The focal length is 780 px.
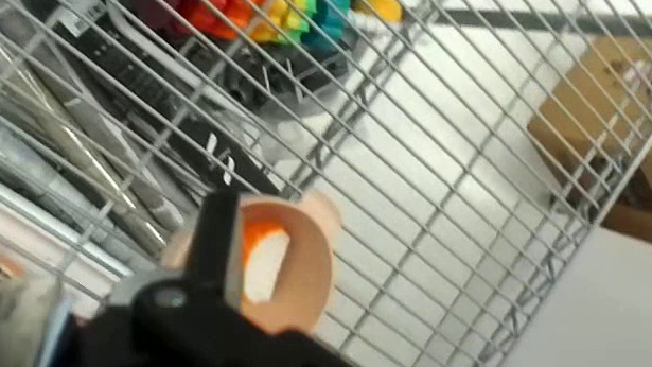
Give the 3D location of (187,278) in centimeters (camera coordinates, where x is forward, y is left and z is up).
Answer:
(11.7, 2.1, -1.4)

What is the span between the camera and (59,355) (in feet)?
0.336

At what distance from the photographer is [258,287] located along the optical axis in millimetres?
538

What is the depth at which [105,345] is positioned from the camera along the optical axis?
0.368ft

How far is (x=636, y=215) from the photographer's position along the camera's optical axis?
1.626 metres

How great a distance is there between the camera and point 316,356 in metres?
0.091

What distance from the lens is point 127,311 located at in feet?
0.369

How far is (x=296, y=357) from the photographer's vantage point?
9.1cm

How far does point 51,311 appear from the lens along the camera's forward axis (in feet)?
0.342

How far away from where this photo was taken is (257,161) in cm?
105.4
